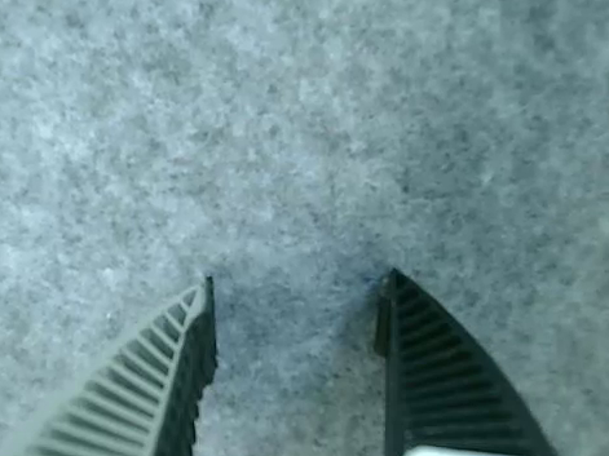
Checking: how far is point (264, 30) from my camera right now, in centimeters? 10.7 cm
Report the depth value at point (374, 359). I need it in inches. 4.9 in
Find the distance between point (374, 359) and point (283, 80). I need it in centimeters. 6.1 cm
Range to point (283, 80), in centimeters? 10.9 cm
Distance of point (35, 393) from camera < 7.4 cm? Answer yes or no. no
